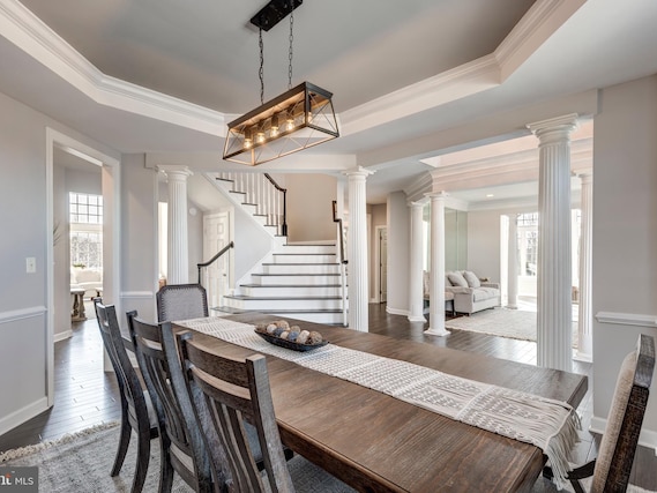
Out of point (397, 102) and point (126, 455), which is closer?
point (126, 455)

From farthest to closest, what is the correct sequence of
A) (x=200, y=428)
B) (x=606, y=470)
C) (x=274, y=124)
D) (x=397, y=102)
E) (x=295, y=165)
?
1. (x=295, y=165)
2. (x=397, y=102)
3. (x=274, y=124)
4. (x=200, y=428)
5. (x=606, y=470)

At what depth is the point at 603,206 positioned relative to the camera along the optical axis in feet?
8.16

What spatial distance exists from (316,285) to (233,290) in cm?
141

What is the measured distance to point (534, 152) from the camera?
15.9 ft

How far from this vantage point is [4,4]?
70.9 inches

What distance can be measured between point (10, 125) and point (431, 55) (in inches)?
125

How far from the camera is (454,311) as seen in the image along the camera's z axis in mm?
7449

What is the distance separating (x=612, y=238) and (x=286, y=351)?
2.41m

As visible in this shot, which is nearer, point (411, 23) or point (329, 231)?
point (411, 23)

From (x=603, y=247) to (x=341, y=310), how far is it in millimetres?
3196

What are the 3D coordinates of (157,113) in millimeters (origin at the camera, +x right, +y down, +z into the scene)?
(-1515, -1176, 3055)

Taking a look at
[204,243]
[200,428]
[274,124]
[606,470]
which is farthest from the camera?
[204,243]

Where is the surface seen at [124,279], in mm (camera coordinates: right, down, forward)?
(-2358, 388, 3975)

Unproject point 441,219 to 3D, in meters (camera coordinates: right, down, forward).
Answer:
(1.94, -0.45, 5.93)

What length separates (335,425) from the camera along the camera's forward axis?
1.10 metres

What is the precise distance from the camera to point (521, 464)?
2.95ft

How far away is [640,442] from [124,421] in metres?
3.34

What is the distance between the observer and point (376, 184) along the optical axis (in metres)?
6.39

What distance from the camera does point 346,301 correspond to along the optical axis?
16.8 feet

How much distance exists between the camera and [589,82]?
239 cm

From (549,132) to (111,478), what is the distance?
3.79 m

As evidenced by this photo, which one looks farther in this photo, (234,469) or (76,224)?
(76,224)
